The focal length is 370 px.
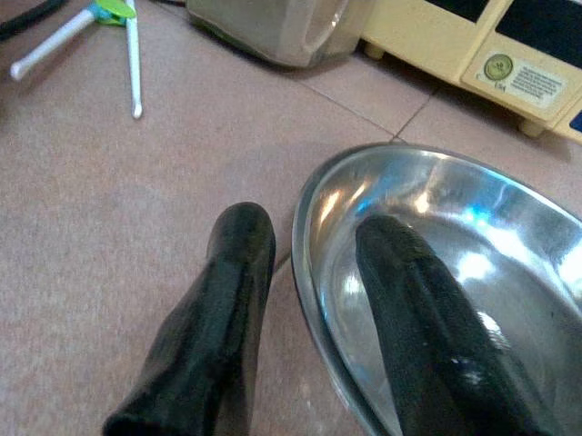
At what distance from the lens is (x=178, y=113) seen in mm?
197

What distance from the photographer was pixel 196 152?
17.9 centimetres

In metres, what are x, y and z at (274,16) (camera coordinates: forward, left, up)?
(0.229, 0.012, 0.127)

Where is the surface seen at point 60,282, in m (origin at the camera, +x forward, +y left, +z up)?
(0.116, 0.074, -0.021)

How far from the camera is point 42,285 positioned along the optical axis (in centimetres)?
11.3

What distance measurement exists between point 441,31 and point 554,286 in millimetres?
205

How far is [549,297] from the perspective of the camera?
0.574 feet

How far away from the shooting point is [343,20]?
25.2 centimetres

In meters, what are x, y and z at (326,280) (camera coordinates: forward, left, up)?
(0.143, -0.013, -0.024)

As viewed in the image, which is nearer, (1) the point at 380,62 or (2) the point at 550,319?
(2) the point at 550,319

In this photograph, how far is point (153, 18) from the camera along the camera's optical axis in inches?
10.54

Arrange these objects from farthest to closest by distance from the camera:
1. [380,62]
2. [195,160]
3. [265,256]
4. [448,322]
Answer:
[380,62] > [195,160] > [265,256] > [448,322]

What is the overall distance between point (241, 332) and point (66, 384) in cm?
6.8

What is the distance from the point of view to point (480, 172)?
18.6 cm

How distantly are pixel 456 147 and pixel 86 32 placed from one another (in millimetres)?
259

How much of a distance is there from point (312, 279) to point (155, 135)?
0.393 ft

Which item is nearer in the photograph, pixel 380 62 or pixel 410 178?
pixel 410 178

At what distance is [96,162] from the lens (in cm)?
15.6

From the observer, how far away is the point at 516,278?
0.180m

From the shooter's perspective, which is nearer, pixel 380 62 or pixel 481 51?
pixel 481 51

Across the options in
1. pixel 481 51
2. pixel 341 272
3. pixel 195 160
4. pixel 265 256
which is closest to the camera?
pixel 265 256

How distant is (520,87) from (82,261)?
0.309 metres

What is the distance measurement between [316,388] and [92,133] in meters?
0.146
